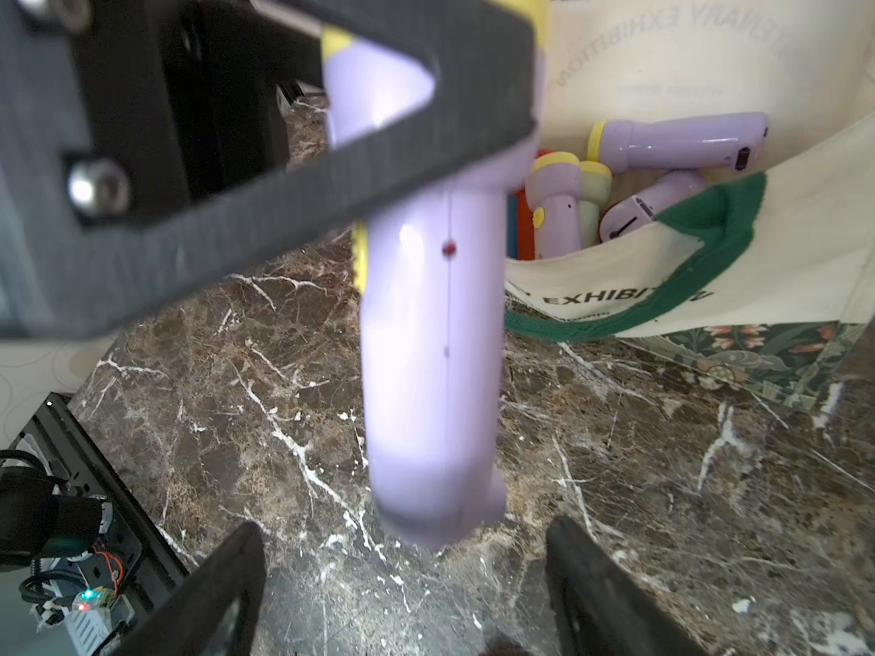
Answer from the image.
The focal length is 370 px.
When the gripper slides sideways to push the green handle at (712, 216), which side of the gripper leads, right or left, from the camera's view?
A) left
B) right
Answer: B
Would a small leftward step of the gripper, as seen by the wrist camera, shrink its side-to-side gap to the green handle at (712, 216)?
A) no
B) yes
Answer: A
